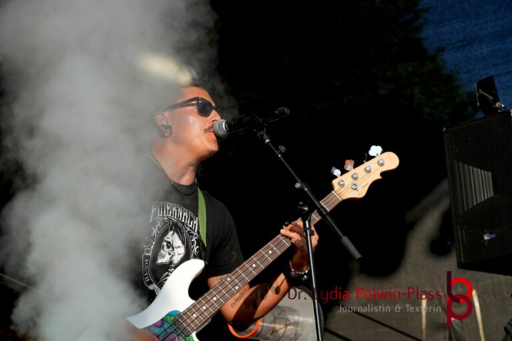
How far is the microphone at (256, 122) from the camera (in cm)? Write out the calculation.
Edges: (212, 130), (289, 115)
Actual span parallel to the image plane ~ 22.4 cm
Apparent span = sqrt((289 - 212)**2 + (130 - 115)**2) = 78 px
Focal length ~ 2190 px
Depth = focal length * actual span / apparent span = 2190 * 22.4 / 78 = 628.9 cm
